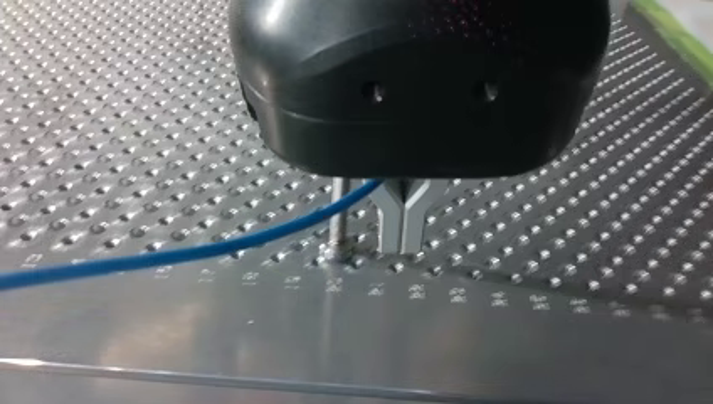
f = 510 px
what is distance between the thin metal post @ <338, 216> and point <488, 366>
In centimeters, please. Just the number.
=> 9.5
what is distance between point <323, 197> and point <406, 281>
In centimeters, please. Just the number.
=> 7.5
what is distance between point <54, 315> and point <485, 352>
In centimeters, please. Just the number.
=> 18.3
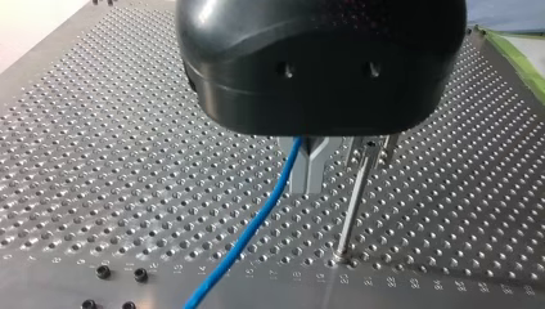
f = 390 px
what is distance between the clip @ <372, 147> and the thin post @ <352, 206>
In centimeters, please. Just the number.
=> 6.0
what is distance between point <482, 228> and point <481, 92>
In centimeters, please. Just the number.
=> 31.0
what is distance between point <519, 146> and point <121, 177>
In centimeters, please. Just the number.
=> 48.6
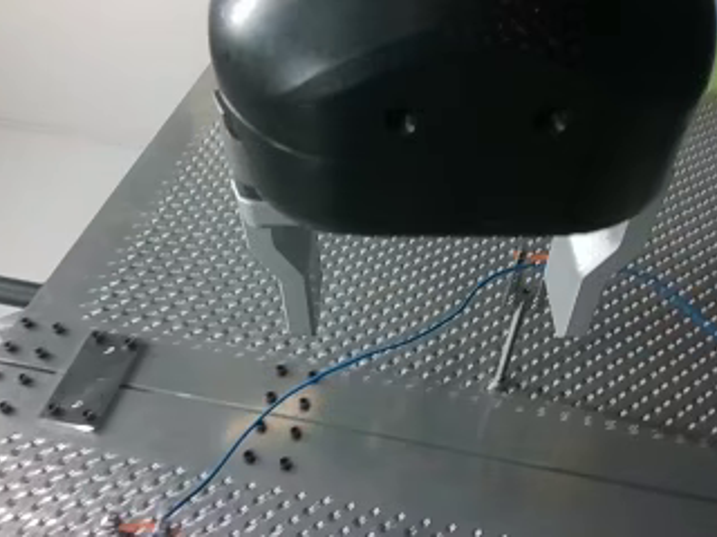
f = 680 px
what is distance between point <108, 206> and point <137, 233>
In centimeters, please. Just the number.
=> 5.9
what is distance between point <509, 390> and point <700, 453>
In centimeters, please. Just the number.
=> 16.8
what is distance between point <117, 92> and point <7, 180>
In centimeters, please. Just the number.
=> 37.6
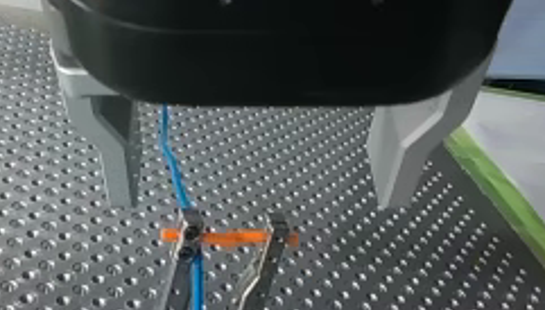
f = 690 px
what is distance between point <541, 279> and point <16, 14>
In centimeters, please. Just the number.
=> 58.3
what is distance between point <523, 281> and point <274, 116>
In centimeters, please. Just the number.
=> 26.9
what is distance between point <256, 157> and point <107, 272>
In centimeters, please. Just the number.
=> 21.5
